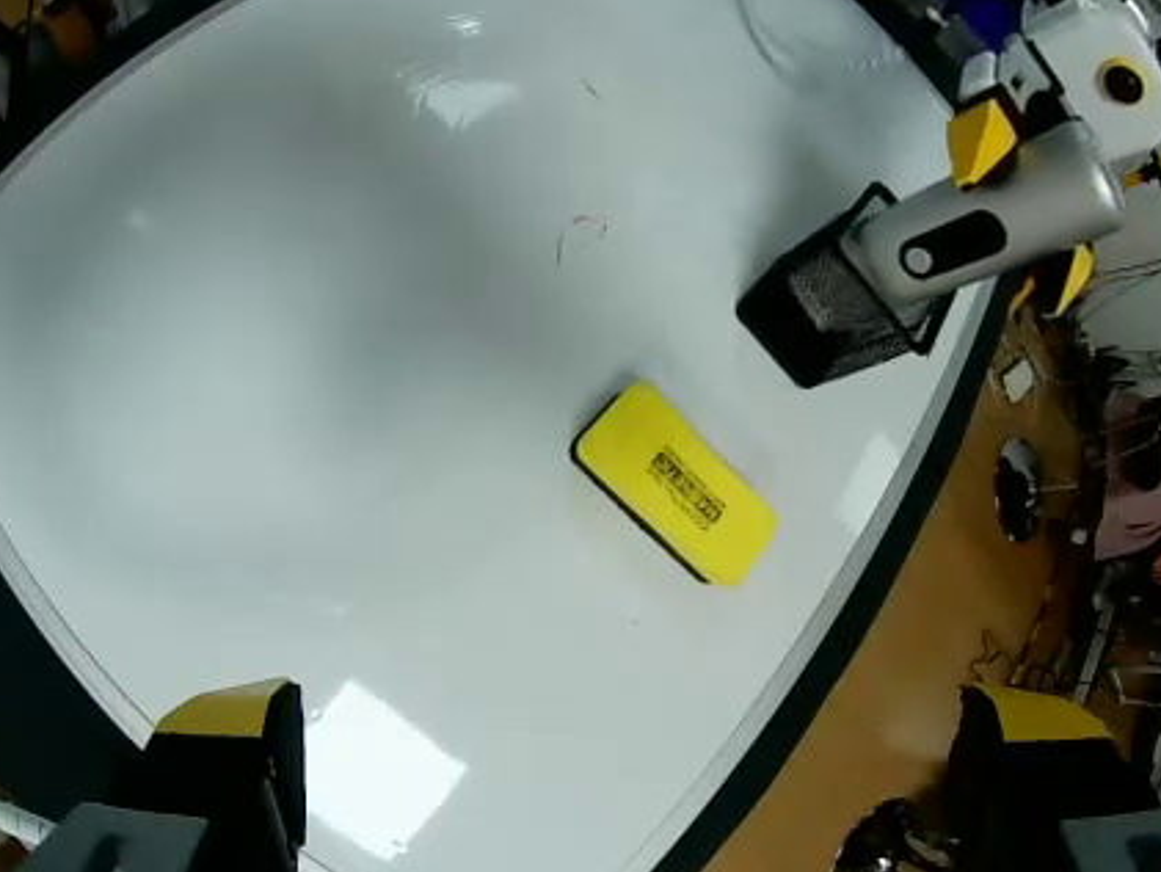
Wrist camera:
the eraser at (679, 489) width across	2.2 inches.
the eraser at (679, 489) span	4.5 inches.
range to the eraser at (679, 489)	11.1 inches.
